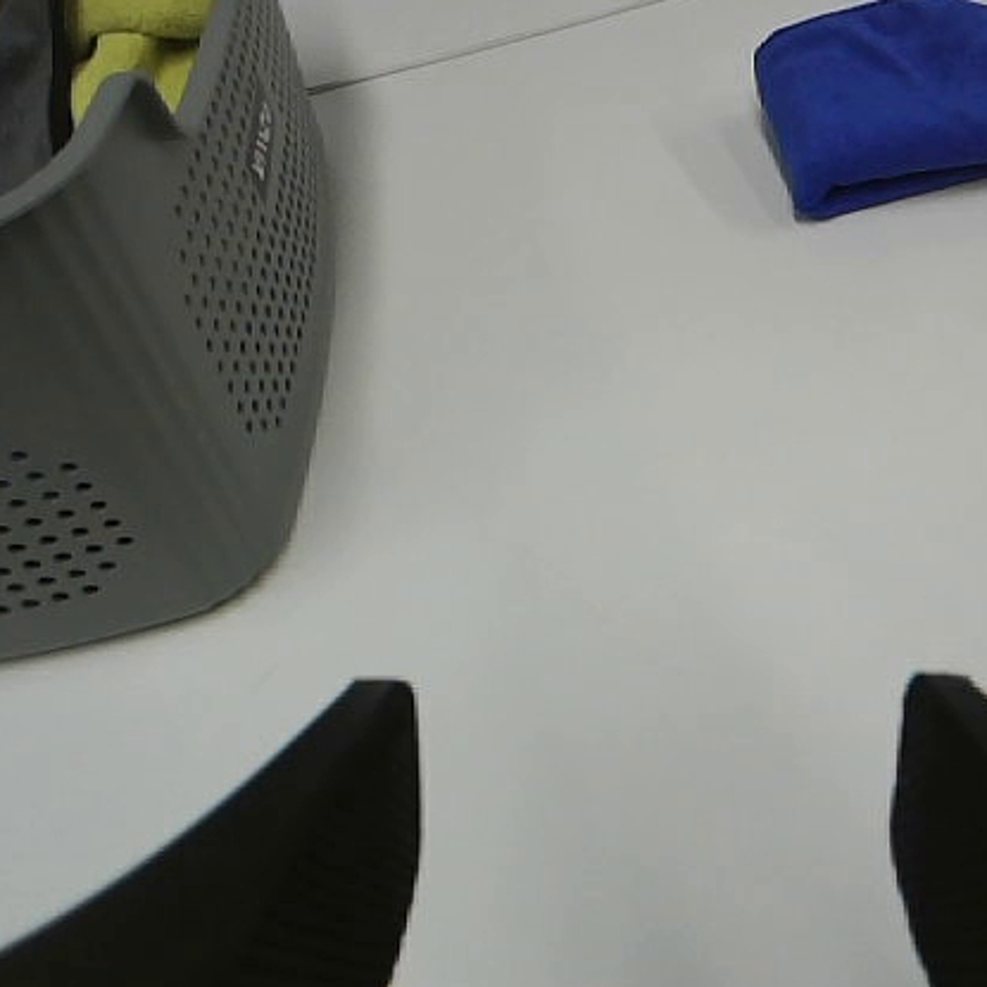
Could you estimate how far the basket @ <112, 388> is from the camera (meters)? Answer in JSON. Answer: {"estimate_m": 0.354}
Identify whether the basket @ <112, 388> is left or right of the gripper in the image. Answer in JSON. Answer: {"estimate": "left"}
